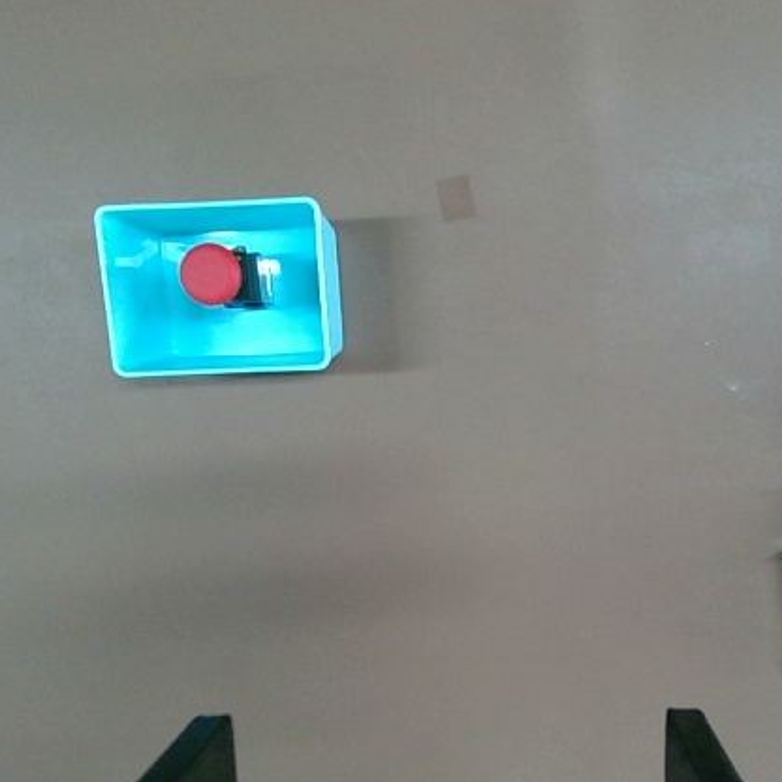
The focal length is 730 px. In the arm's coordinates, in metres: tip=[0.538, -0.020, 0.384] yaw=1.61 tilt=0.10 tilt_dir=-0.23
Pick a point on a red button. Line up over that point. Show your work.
Red button: pixel (213, 277)
Spot straight below the gripper: (500, 441)
Error right in the picture ≈ -0.176 m
Error up in the picture ≈ 0.121 m
Picture right, in the arm's axes = (cos(yaw), sin(yaw)) = (cos(1.61), sin(1.61)) = (-0.039, 0.999)
Picture up, in the arm's axes = (-sin(yaw), cos(yaw)) = (-0.999, -0.039)
Move = error right × picture right + error up × picture up = -0.176 × (-0.039, 0.999) + 0.121 × (-0.999, -0.039) = (-0.114, -0.181) m
Goal = tip + move = (0.538, -0.020) + (-0.114, -0.181) = (0.424, -0.201) m
Length of the move = √((-0.114)² + (-0.181)²) = 0.214 m
Lined up before the move (within 0.02 m)? 0.214 ≥ 0.02, so no
